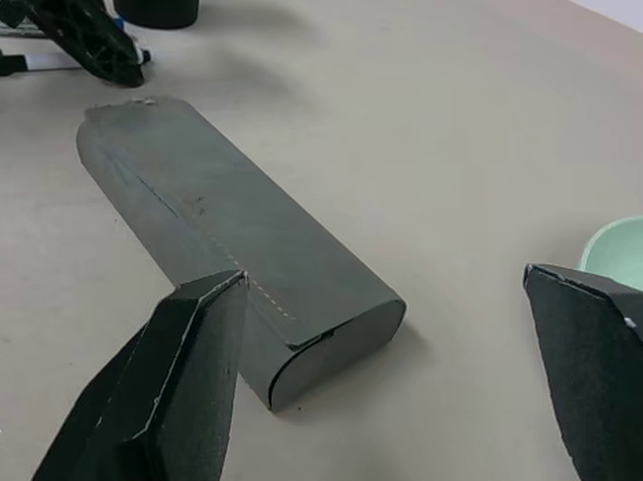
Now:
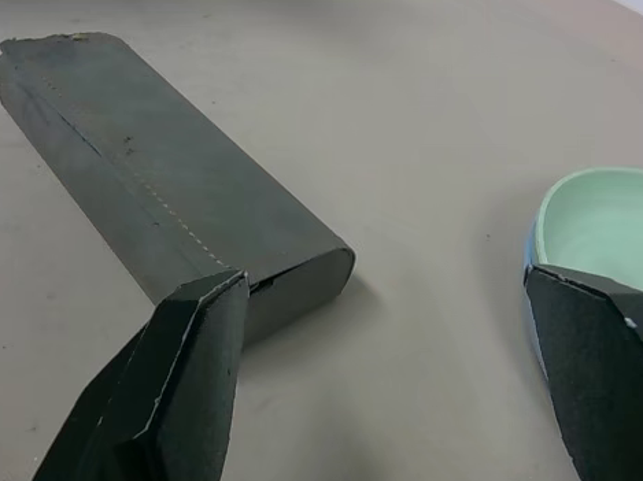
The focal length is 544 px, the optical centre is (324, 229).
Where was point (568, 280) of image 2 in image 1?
on the gripper
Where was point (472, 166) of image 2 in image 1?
[514, 213]
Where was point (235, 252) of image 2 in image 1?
[298, 306]
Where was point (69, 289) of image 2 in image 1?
hidden
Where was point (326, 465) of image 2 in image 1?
out of view
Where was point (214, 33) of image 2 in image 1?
[267, 88]
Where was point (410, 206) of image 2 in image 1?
[455, 254]
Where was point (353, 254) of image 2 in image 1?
[404, 304]
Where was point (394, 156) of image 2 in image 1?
[438, 205]
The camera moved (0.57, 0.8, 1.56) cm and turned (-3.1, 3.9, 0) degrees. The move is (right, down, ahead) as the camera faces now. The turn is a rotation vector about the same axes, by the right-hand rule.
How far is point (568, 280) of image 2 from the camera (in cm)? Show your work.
Same point in image 1: it moves with the camera, so can't triangulate
Depth by eye ~ 8.8 cm
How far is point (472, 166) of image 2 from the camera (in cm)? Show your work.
Same point in image 1: (514, 213)
Lens distortion: small
With the camera's turn undone = (514, 213) rotated by (3.1, -3.9, 0) degrees = (474, 184)
Parallax in y = 184 - 166 = 18 px
Pixels from centre = 184 - 229 = -45 px
Depth = (focal length * move down - pixels from centre * move ahead) / parallax = (544 * 0.8 - (-45) * 1.56) / 18 = (435.2 - (-70.2)) / 18 = 505.4 / 18 = 28.1 cm
